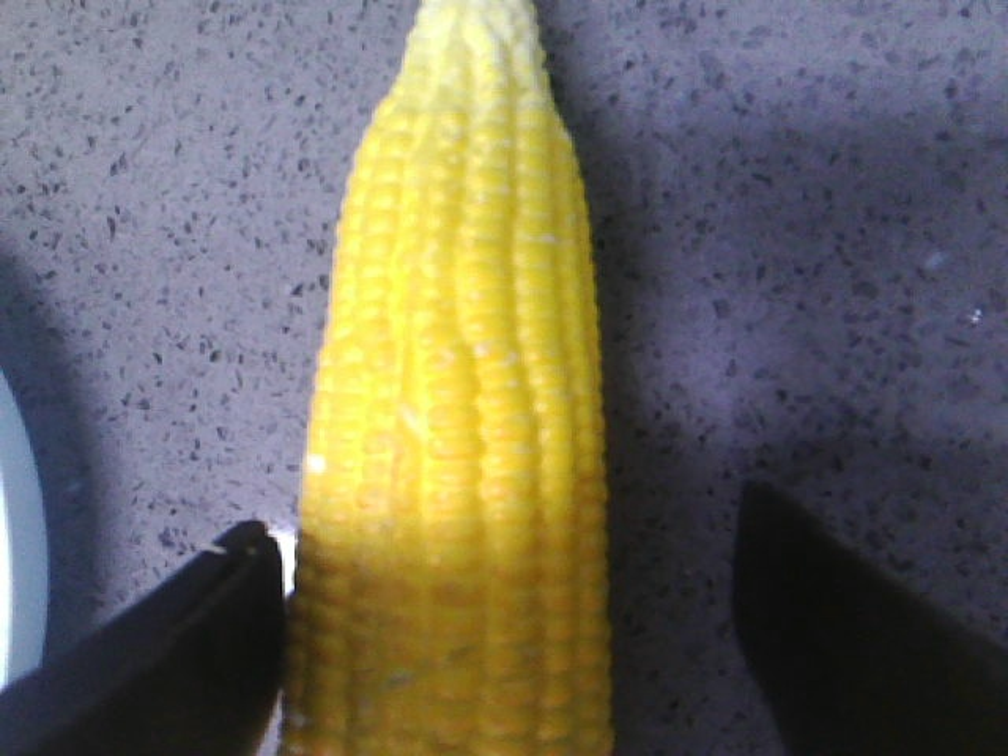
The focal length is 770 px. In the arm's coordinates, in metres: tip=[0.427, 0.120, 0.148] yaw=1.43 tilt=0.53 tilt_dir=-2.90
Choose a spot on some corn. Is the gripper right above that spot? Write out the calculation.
Corn: pixel (449, 629)
Going straight down, the gripper lands at: (519, 572)
Offset right in the picture ≈ -0.006 m
Offset up in the picture ≈ -0.005 m
Picture right, in the arm's axes = (cos(yaw), sin(yaw)) = (cos(1.43), sin(1.43)) = (0.140, 0.990)
Picture up, in the arm's axes = (-sin(yaw), cos(yaw)) = (-0.990, 0.140)
Move = offset right × picture right + offset up × picture up = -0.006 × (0.140, 0.990) + (-0.005) × (-0.990, 0.140) = (0.004, -0.007) m
Goal = tip + move = (0.427, 0.120) + (0.004, -0.007) = (0.431, 0.113) m
Length of the move = √(0.004² + (-0.007)²) = 0.008 m
Lined up (within 0.02 m)? 0.008 < 0.02, so yes
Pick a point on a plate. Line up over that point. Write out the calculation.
Plate: pixel (22, 518)
Going straight down, the gripper lands at: (519, 572)
Offset right in the picture ≈ -0.102 m
Offset up in the picture ≈ 0.008 m
Picture right, in the arm's axes = (cos(yaw), sin(yaw)) = (cos(1.43), sin(1.43)) = (0.140, 0.990)
Picture up, in the arm's axes = (-sin(yaw), cos(yaw)) = (-0.990, 0.140)
Move = offset right × picture right + offset up × picture up = -0.102 × (0.140, 0.990) + 0.008 × (-0.990, 0.140) = (-0.022, -0.100) m
Goal = tip + move = (0.427, 0.120) + (-0.022, -0.100) = (0.405, 0.020) m
Length of the move = √((-0.022)² + (-0.100)²) = 0.102 m
Lined up before moving (within 0.02 m)? 0.102 ≥ 0.02, so no
